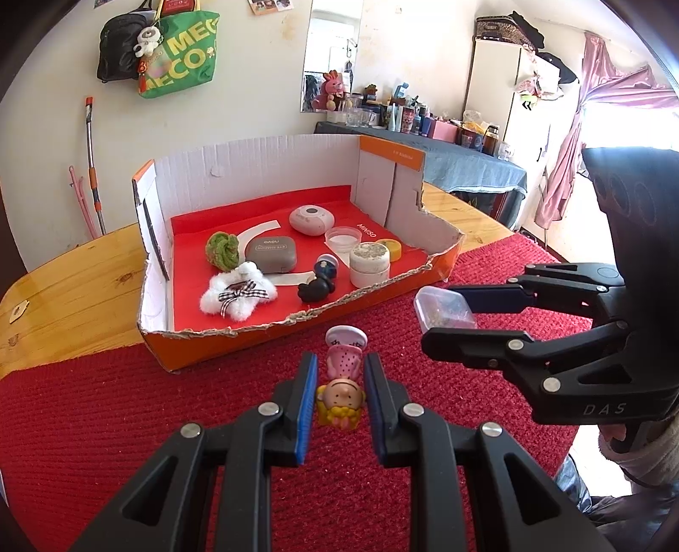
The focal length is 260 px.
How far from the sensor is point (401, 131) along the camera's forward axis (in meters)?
1.271

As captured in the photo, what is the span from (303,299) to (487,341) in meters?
0.141

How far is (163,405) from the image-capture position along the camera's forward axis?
0.128m

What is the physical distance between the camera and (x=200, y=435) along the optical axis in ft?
0.192

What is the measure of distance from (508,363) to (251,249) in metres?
0.225

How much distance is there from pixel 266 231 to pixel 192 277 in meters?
0.110

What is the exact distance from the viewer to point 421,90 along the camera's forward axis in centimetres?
133.9

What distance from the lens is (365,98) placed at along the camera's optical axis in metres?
1.191

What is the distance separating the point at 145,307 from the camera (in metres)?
0.135

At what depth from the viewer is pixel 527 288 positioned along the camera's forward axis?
131 millimetres

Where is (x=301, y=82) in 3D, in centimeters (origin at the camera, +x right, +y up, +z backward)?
(-18.8, 98.1, -104.5)

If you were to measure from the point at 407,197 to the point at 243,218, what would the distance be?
20.6cm

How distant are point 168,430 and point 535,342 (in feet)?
0.672

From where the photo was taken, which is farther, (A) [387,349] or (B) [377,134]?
(B) [377,134]

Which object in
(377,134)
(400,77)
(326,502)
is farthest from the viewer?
(400,77)

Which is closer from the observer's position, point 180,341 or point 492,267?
point 180,341

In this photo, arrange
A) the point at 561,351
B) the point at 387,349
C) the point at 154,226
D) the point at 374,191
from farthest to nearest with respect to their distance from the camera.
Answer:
1. the point at 374,191
2. the point at 154,226
3. the point at 387,349
4. the point at 561,351

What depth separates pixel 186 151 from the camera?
0.787 ft

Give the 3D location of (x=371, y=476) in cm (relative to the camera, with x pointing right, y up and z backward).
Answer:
(1.8, -11.1, -11.3)

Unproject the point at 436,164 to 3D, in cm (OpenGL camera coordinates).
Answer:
(37.3, 43.8, -90.1)

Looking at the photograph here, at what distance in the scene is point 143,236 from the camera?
169mm

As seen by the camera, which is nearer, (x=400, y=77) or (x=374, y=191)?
(x=374, y=191)

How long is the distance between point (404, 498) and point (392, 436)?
0.274 ft
